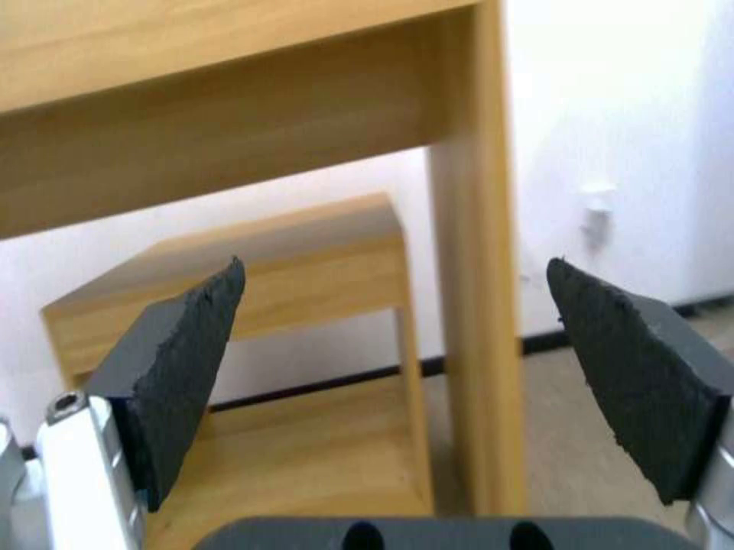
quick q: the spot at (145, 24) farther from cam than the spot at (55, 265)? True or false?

false

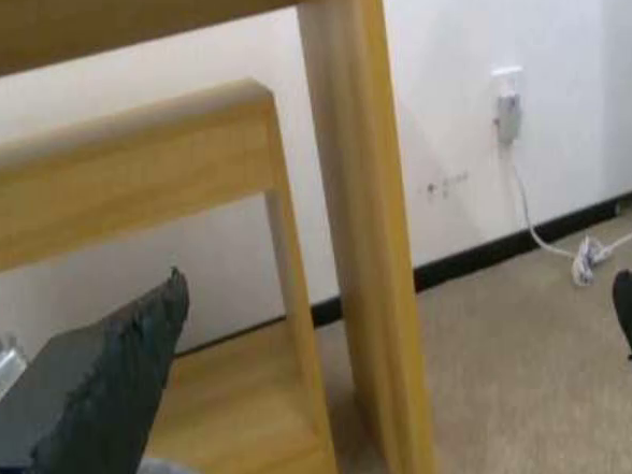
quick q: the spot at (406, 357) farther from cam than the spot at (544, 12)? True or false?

false

